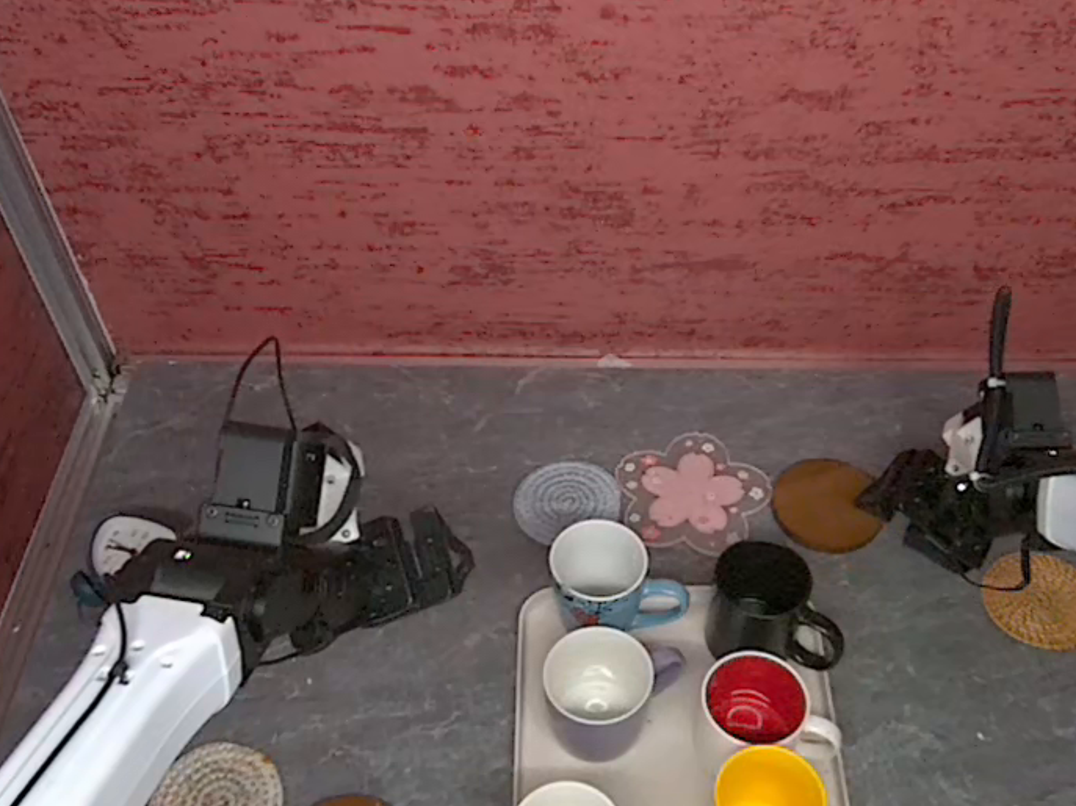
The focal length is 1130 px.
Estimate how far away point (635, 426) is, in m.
1.189
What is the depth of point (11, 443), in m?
1.107
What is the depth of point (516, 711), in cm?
96.2
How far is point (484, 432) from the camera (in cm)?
118.5
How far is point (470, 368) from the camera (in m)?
1.252
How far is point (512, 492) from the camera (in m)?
1.123
